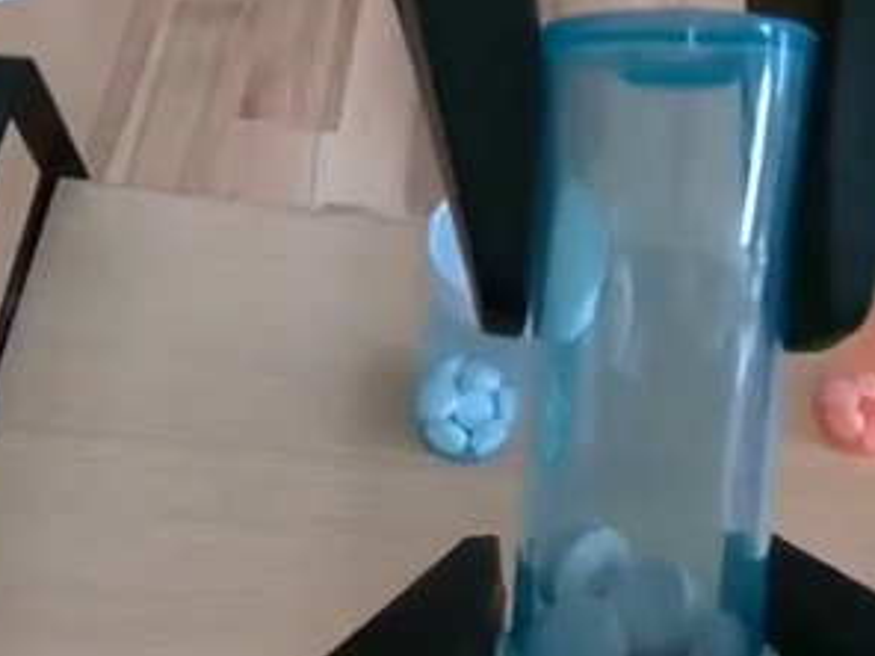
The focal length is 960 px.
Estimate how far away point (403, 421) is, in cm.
20.4
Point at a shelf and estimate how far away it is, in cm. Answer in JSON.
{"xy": [172, 471], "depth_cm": 18.9}
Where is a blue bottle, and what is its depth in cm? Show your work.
Position in the image: (648, 353)
Edge pixels: (532, 398), (780, 408)
Size in the image = √((780 − 532)² + (408 − 398)²) = 248 px
True size ≈ 2.2 cm
Depth = focal length × true size ÷ size in the image = 960 × 2.2 ÷ 248 = 8.5 cm
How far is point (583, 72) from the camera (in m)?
0.08
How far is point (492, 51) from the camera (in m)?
0.08
